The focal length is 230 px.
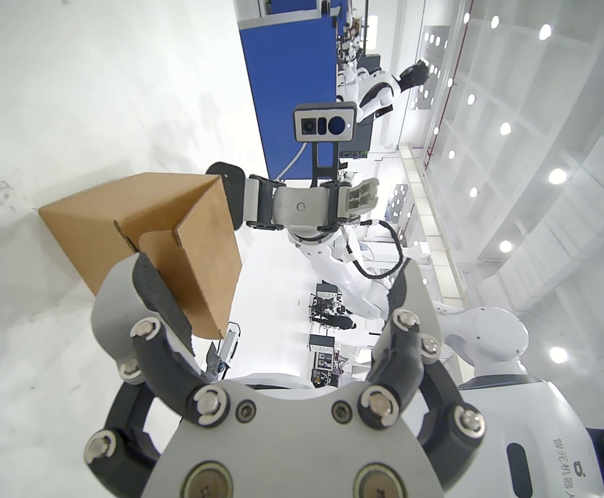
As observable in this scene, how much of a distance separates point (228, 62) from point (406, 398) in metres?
0.434

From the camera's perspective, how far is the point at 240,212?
8.00 inches

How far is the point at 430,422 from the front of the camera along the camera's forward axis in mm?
65

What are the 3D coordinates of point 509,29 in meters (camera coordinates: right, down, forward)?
(4.504, -4.721, 3.966)

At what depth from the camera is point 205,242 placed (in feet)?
0.444

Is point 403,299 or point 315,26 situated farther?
point 315,26

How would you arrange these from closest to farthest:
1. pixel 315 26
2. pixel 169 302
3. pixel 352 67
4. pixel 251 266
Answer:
pixel 169 302 < pixel 315 26 < pixel 352 67 < pixel 251 266

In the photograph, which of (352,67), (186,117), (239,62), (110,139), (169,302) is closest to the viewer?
(169,302)

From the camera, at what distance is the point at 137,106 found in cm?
18.6

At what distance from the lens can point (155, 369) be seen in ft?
0.205

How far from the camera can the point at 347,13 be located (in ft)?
6.333

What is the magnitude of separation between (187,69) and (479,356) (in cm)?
69.7

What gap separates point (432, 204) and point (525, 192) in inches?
99.78

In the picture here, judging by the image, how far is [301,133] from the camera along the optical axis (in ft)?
0.808

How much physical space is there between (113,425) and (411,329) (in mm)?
102

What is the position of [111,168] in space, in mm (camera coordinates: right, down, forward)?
(-144, -69, 171)

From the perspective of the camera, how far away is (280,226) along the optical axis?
9.02 inches

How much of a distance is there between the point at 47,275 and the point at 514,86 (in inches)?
281.48

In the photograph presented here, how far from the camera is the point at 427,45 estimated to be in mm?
5416

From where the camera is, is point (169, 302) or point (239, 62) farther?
point (239, 62)

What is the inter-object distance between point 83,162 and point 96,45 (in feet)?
0.287

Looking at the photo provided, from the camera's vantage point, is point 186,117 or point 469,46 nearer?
point 186,117

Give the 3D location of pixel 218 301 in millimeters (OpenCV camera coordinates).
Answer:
(-48, 30, 143)
